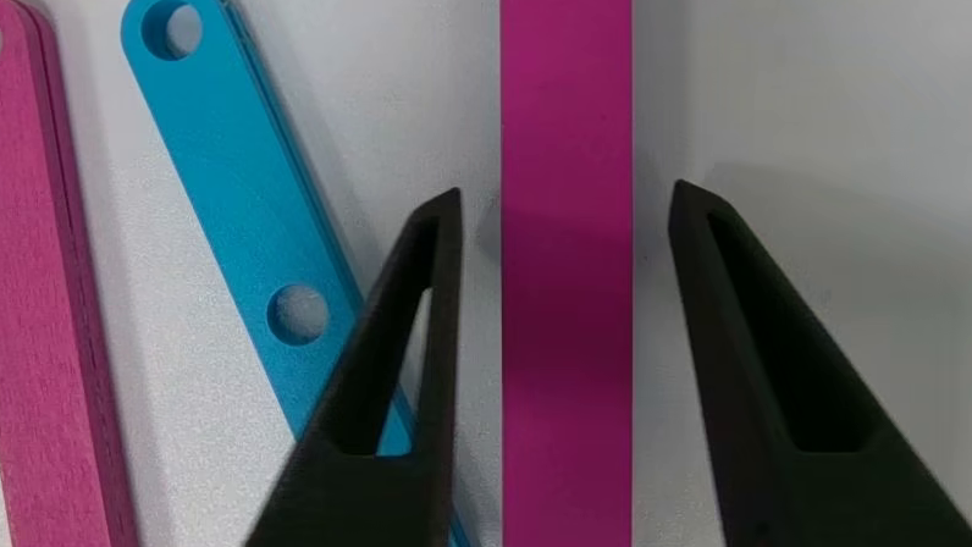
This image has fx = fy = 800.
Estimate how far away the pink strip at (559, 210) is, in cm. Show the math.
Actual size ≈ 1.9 cm
Edges: (502, 211), (632, 210)
Apparent size = √((632 − 502)² + (211 − 210)²) = 130 px
Depth = focal length × actual size ÷ apparent size = 800 × 1.9 ÷ 130 = 11.7 cm
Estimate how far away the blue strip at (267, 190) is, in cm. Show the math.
Actual size ≈ 1.9 cm
Edges: (199, 220), (306, 173)
Apparent size = √((306 − 199)² + (220 − 173)²) = 117 px
Depth = focal length × actual size ÷ apparent size = 800 × 1.9 ÷ 117 = 13.0 cm
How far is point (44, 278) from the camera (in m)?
0.132
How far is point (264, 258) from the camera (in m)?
0.129
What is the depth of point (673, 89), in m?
0.129
